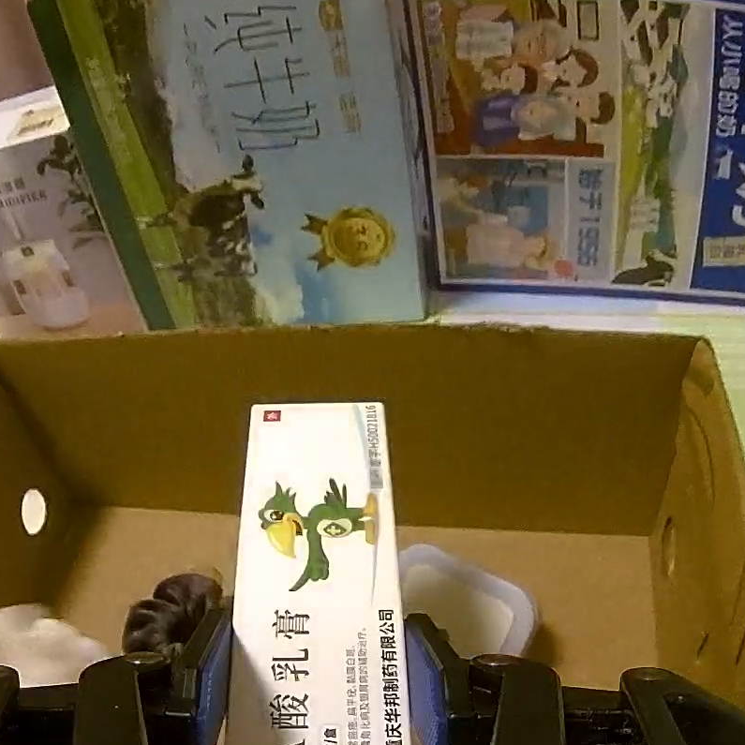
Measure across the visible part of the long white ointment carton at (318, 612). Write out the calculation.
True span ≈ 3.5 cm
Edges: (234, 615), (402, 610)
Span in pixels = √((402 - 234)² + (615 - 610)²) = 168 px
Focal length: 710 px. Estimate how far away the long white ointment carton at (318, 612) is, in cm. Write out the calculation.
Depth = focal length · true span / span in pixels = 710 · 3.5 / 168 = 14.8 cm
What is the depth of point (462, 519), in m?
0.351
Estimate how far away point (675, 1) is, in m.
0.302
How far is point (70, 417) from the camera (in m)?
0.351
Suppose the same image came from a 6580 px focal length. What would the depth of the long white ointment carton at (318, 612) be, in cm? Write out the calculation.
Depth = focal length · true span / span in pixels = 6580 · 3.5 / 168 = 137.1 cm
